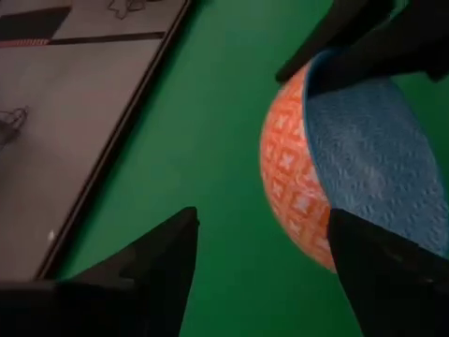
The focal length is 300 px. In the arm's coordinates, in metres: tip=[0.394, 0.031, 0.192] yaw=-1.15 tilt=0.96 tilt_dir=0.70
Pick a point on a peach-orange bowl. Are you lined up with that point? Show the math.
Peach-orange bowl: at (292, 183)
Going straight down, the gripper lands at: (335, 301)
Gap right in the picture: about 0.007 m (measured in the arm's xy plane; from this camera angle, the point appears left of the landing spot)
Gap up in the picture: about 0.021 m
Picture right, in the arm's axes = (cos(yaw), sin(yaw)) = (cos(-1.15), sin(-1.15)) = (0.408, -0.913)
Picture up, in the arm's axes = (-sin(yaw), cos(yaw)) = (0.913, 0.408)
Move = gap right * picture right + gap up * picture up = 0.007 * (0.408, -0.913) + 0.021 * (0.913, 0.408) = (0.022, 0.002) m
Goal = tip + move = (0.394, 0.031) + (0.022, 0.002) = (0.416, 0.033) m
Length of the move = sqrt(0.022^2 + 0.002^2) = 0.022 m
Lined up (within 0.02 m)? 0.022 >= 0.02, so no
